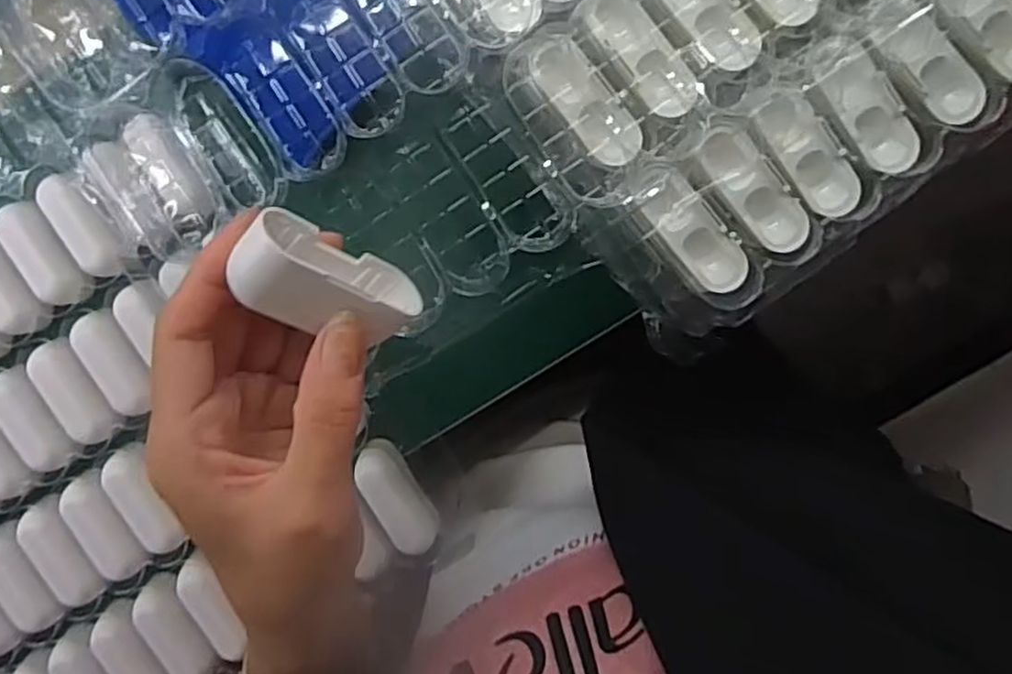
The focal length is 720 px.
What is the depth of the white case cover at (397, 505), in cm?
40.0
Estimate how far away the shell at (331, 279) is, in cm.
23.6
